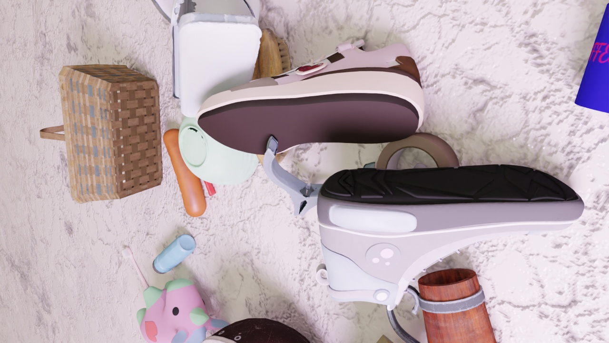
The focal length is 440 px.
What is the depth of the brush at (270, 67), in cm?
62.7
